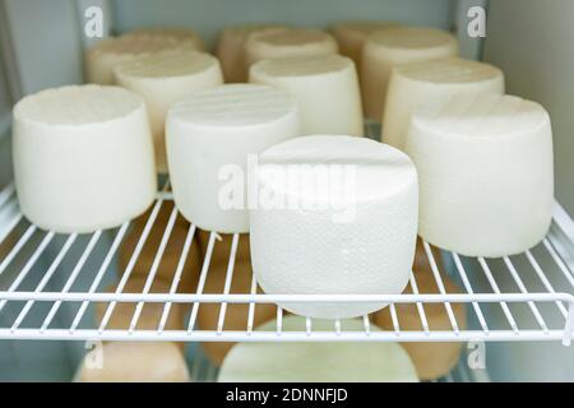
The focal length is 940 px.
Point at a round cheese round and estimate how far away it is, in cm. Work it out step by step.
Position in the image: (334, 222)
Opposite edges: (311, 316), (353, 138)
Size in pixels = sqrt((353 - 311)**2 + (316 - 138)**2) = 183 px
Real size ~ 11.3 cm
Distance = focal length * real size / size in pixels = 940 * 11.3 / 183 = 58.0 cm
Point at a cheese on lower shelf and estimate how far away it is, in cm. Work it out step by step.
Position in the image: (318, 357)
Opposite edges: (226, 357), (410, 360)
Size in pixels = sqrt((410 - 226)**2 + (360 - 357)**2) = 184 px
Real size ~ 14.4 cm
Distance = focal length * real size / size in pixels = 940 * 14.4 / 184 = 73.6 cm
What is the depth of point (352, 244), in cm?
56.9
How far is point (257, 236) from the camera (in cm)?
59.7
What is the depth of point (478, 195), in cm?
61.6
